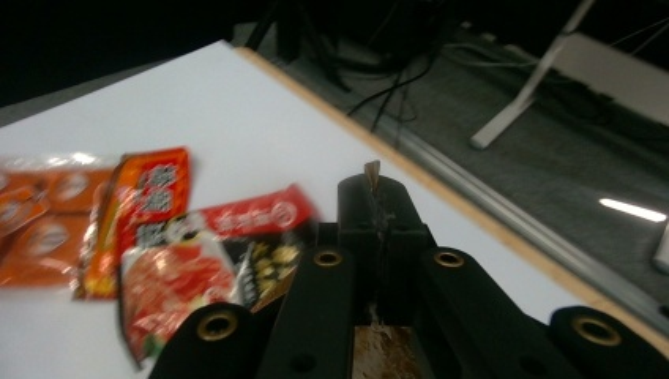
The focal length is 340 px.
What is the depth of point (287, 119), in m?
0.52
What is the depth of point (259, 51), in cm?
169.4
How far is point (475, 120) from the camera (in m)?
1.56
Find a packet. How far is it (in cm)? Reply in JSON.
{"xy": [221, 256], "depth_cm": 34.5}
